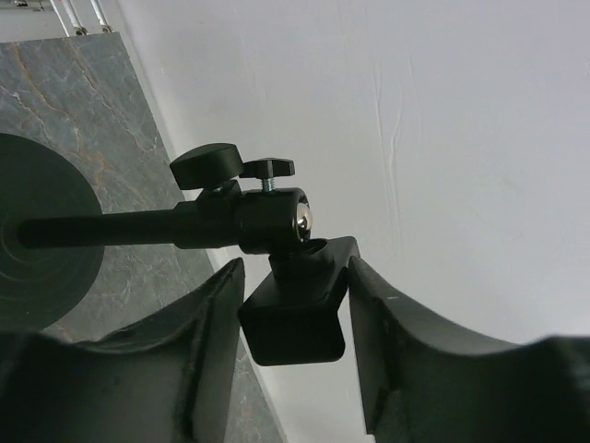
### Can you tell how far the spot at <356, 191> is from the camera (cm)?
approx. 35.7 cm

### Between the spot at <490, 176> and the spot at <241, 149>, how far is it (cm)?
approx. 23.4 cm

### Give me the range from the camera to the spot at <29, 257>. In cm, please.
approx. 19.6 cm

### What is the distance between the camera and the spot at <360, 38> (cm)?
approx. 28.8 cm

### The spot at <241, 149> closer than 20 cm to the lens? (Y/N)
N

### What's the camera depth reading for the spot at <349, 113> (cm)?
approx. 32.0 cm

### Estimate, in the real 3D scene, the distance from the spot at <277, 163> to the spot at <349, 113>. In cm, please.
approx. 20.3 cm

